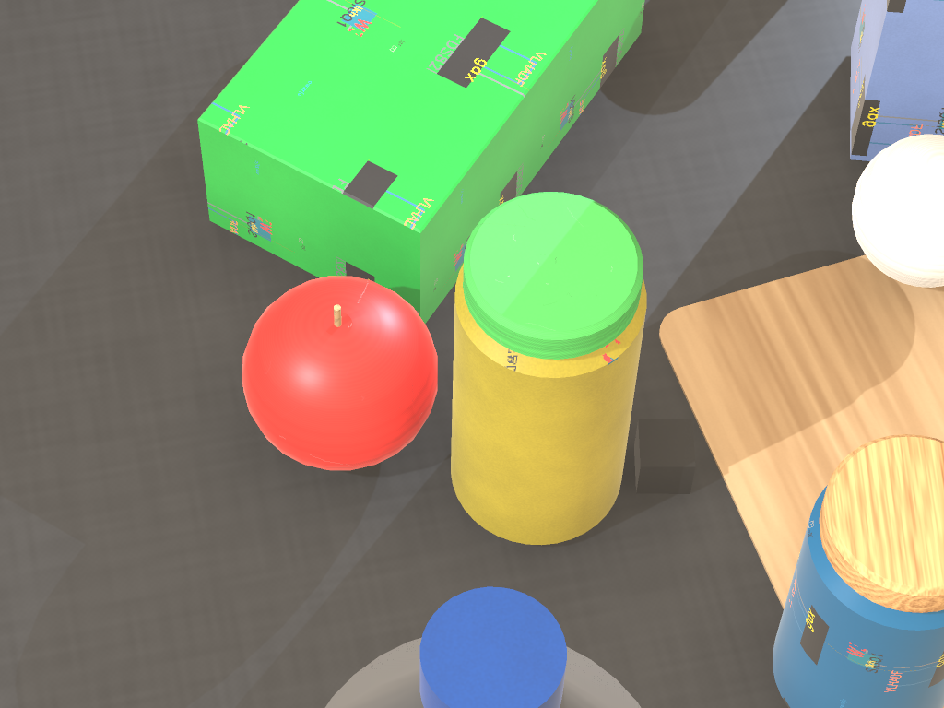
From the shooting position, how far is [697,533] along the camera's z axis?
2.837 feet

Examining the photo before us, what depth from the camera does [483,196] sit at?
0.90m

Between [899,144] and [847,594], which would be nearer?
[847,594]

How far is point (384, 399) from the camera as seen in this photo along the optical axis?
2.727ft

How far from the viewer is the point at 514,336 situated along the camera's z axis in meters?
0.75

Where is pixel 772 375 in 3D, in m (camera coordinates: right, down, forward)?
(0.111, 0.008, 0.899)

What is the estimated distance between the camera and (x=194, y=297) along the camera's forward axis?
3.000 feet

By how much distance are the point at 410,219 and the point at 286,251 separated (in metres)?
0.08

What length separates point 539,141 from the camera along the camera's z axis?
0.93 meters

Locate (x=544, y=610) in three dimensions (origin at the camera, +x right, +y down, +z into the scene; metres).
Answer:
(0.015, 0.053, 0.501)

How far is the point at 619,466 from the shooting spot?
0.84m

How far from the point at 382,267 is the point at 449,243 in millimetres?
26

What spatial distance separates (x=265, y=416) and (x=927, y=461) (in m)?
0.23

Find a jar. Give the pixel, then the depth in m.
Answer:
(545, 366), 0.760 m

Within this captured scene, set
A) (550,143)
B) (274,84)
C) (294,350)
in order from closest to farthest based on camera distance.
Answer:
(294,350), (274,84), (550,143)

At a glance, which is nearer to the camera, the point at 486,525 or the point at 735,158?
the point at 486,525

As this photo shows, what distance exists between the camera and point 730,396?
0.89 meters

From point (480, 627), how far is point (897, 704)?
32.1 cm
